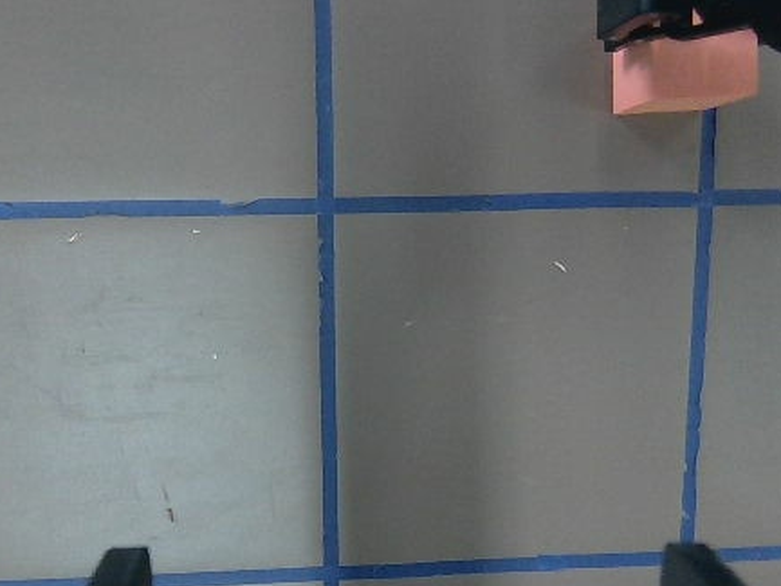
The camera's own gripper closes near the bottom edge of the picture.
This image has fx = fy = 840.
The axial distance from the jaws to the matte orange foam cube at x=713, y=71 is 13.2 in.
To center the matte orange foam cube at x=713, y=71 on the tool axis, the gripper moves 7.1 in right and 5.1 in up.
